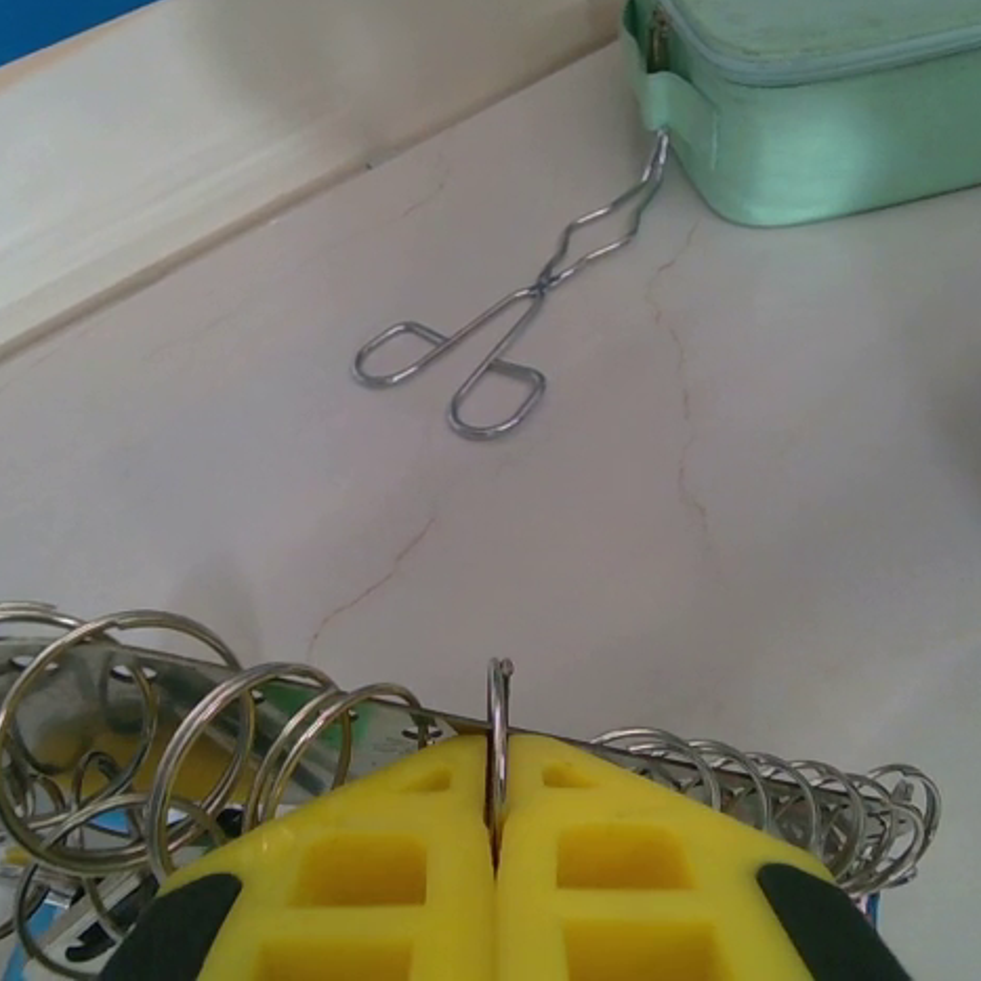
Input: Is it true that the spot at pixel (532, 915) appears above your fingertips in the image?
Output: No.
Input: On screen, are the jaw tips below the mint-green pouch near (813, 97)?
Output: Yes.
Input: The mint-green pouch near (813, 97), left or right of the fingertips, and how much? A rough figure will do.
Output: 15 centimetres right.
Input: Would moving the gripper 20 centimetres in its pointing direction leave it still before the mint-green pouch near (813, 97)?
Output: Yes.
